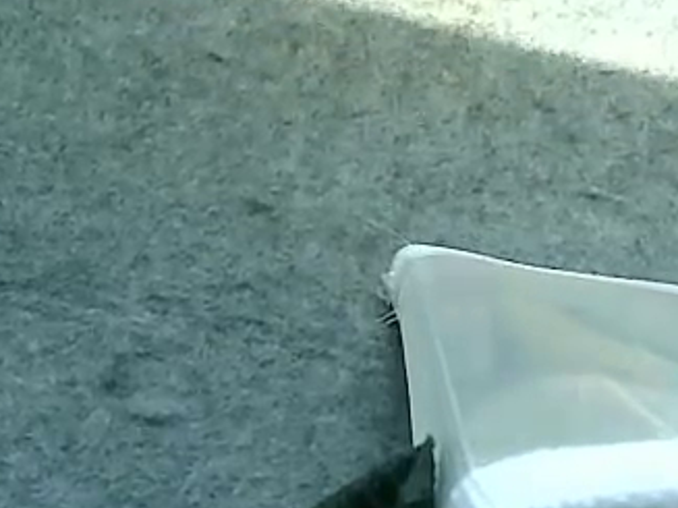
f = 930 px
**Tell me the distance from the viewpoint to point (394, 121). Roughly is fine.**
13 in

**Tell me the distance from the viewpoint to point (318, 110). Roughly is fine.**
13 in

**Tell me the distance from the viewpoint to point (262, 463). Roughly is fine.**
12 in

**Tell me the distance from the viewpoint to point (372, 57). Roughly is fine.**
13 in

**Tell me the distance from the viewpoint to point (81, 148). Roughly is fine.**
13 in

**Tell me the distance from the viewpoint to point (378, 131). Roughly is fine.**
13 in

